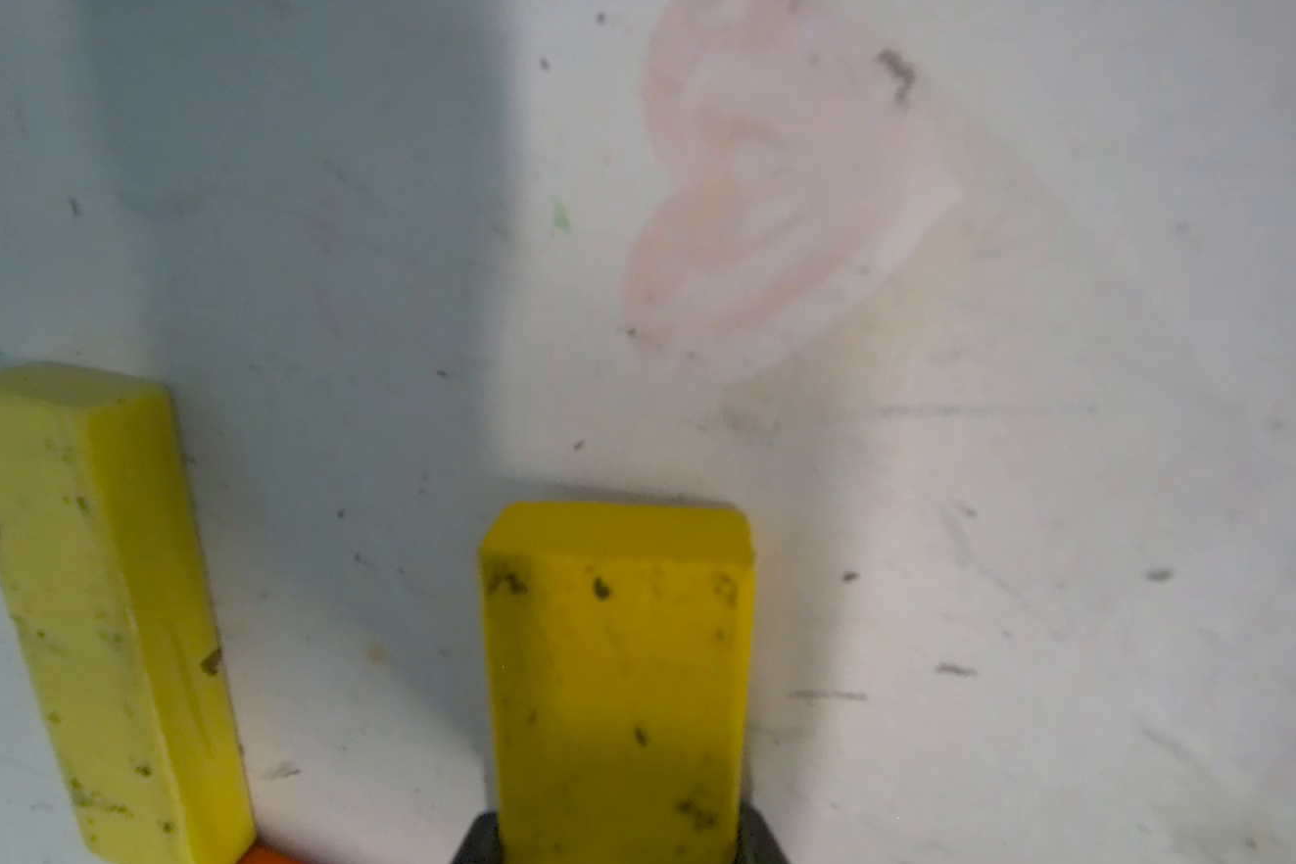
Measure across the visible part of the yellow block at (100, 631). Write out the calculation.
True size ≈ 3.1 cm
Endpoints: (23, 655), (208, 598)
Apparent size = √((208 - 23)² + (655 - 598)²) = 194 px
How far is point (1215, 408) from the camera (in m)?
0.06
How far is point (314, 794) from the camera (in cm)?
12.4
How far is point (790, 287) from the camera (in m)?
0.07
